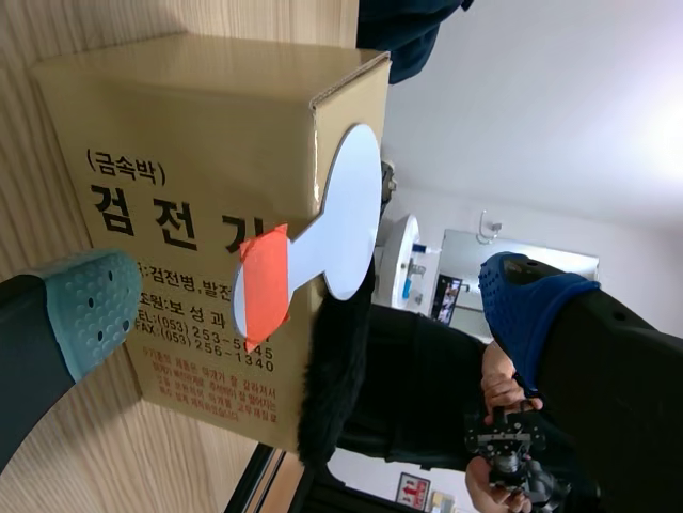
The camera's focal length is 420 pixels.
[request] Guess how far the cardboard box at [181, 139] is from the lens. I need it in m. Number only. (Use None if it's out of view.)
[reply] 0.13
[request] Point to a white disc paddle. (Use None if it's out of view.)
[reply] [348, 208]
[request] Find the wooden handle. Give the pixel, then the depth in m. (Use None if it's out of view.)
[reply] None
